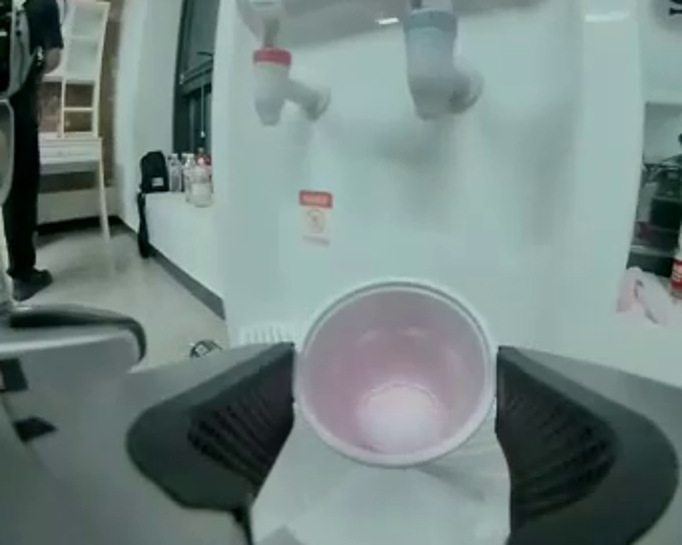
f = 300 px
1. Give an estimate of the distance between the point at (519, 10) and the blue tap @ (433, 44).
roughly 69 millimetres
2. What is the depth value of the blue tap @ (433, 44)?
I'd say 97 millimetres.
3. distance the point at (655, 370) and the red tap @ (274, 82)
Close to 593 millimetres.
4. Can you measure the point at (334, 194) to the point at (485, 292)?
My estimate is 123 millimetres.
